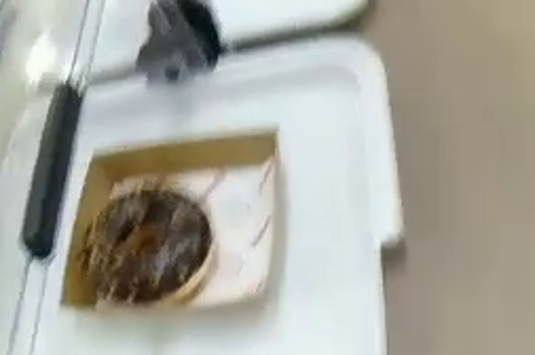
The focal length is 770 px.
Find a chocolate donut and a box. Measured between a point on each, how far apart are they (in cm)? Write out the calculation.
Chocolate donut: pixel (149, 241), depth ≈ 50.8 cm
Box: pixel (229, 174), depth ≈ 54.5 cm
Offset across the image ≈ 7.5 cm
Depth offset = 54.5 - 50.8 = 3.7 cm
Distance = √(offset across the image² + depth offset²) = √(7.5² + 3.7²) = 8.4 cm
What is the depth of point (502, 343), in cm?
41.7
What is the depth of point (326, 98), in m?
0.546
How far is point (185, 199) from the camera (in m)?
0.521
